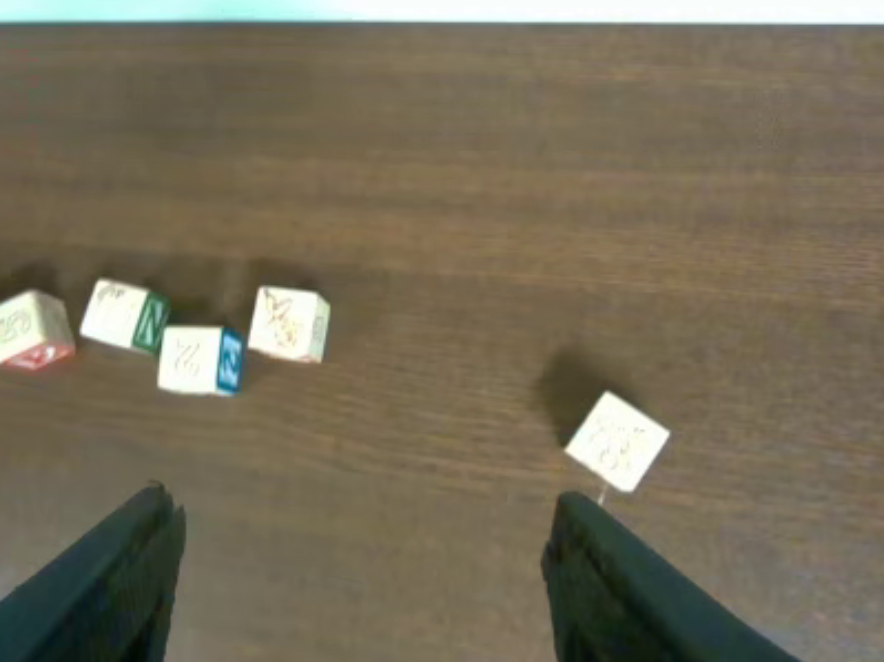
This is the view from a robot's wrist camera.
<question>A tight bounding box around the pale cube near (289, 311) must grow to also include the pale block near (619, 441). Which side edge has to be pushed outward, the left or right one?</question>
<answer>right</answer>
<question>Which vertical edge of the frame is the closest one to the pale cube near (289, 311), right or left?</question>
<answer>left</answer>
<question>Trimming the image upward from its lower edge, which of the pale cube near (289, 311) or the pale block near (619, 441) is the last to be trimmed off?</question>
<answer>the pale cube</answer>
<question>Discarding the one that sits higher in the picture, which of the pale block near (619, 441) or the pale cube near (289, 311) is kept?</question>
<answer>the pale block</answer>
